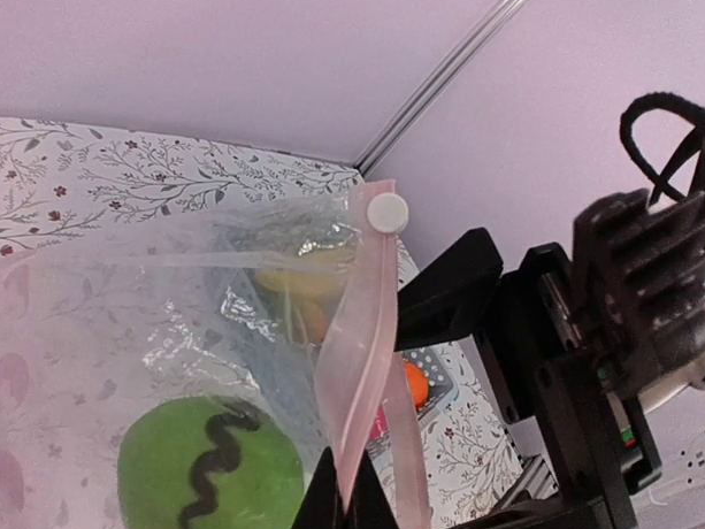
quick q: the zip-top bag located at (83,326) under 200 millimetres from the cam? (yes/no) No
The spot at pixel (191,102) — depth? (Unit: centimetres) 54.1 centimetres
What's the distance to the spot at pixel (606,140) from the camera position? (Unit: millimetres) 547 millimetres
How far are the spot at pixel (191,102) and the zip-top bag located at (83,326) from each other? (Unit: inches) 15.2 inches
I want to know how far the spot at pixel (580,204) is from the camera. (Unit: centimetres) 58.8 centimetres
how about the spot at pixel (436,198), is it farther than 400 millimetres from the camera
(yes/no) Yes
